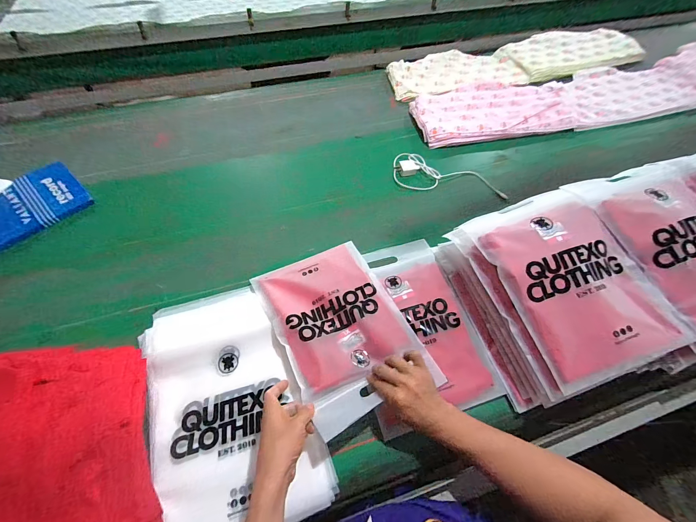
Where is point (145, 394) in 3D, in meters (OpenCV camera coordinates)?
(-0.344, 0.227, 0.514)

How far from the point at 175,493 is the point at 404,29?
230.1 centimetres

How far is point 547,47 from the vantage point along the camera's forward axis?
1248 millimetres

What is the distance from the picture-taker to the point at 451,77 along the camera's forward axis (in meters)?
1.131

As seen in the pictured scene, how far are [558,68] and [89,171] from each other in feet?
5.615

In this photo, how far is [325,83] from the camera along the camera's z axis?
4.233 feet

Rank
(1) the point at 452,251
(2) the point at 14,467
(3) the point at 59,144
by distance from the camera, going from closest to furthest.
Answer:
(2) the point at 14,467 → (1) the point at 452,251 → (3) the point at 59,144

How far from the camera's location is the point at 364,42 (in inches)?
72.85

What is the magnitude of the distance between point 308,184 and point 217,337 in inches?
22.18

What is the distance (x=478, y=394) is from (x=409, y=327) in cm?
16.9

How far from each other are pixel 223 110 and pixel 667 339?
4.501ft

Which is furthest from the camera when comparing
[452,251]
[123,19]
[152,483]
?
[123,19]

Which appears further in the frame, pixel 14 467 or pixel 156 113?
pixel 156 113

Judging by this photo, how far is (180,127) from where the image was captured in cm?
113.7

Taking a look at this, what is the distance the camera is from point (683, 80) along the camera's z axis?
1.104 m

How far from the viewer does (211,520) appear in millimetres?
449

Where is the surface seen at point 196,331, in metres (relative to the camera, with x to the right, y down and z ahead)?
(-0.297, 0.137, 0.592)

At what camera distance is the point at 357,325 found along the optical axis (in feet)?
1.905

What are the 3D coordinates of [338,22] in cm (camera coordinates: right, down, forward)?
(-5.8, -138.8, 176.2)

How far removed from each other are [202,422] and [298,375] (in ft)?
0.601

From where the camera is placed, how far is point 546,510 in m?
0.364

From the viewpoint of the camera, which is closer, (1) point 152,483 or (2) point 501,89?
(1) point 152,483

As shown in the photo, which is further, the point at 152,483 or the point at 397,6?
the point at 397,6
